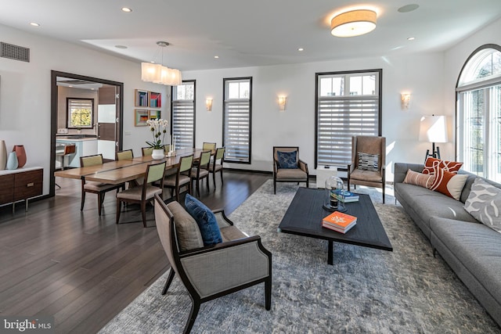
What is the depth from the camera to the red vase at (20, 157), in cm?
435.5
